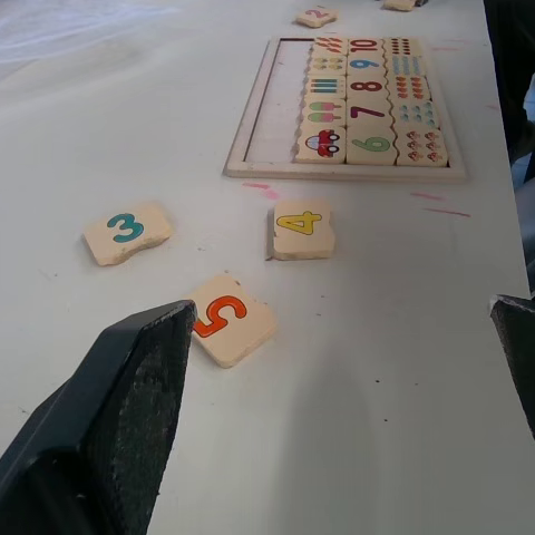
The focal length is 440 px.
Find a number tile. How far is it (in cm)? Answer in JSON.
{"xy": [136, 229], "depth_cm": 20.8}
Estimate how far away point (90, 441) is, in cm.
5.7
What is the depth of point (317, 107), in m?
0.281
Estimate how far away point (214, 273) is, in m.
0.193
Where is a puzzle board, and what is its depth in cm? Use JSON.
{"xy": [266, 145], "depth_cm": 25.6}
